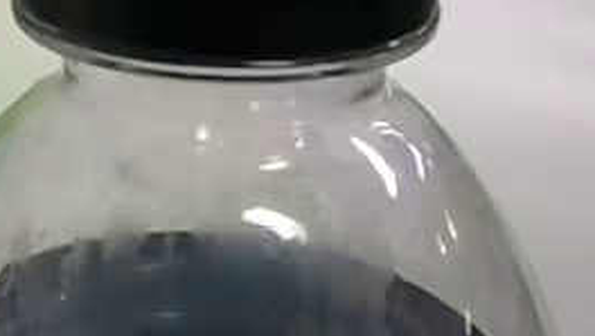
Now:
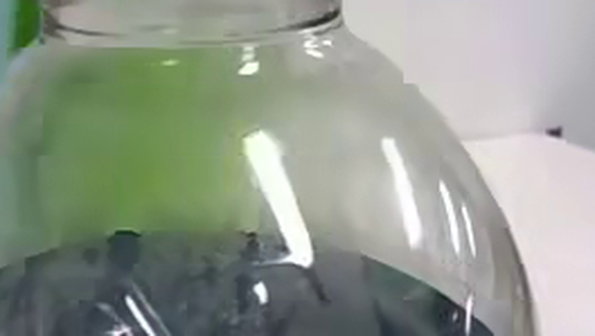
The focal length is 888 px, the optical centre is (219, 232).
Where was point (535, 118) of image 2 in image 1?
out of view
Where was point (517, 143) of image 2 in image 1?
out of view
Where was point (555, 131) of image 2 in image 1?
out of view
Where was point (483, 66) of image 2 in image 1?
out of view
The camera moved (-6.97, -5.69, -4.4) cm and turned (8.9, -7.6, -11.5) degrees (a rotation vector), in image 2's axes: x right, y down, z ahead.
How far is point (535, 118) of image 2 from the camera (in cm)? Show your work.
Same point in image 1: out of view, so can't triangulate
Depth by eye ≈ 94.9 cm
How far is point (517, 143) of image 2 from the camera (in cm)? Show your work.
Same point in image 1: out of view, so can't triangulate
Depth by eye ≈ 91.9 cm
